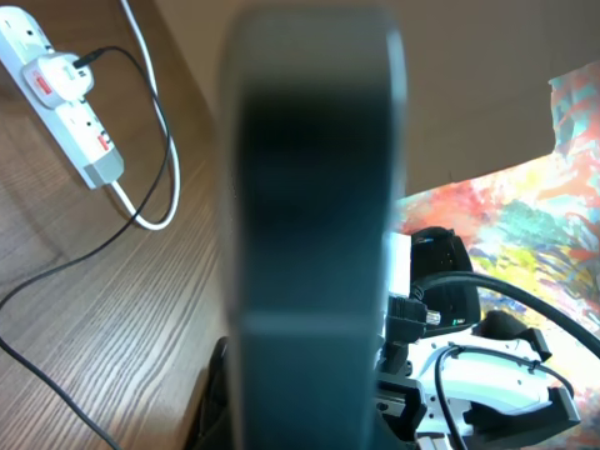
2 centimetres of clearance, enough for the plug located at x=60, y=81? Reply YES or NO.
NO
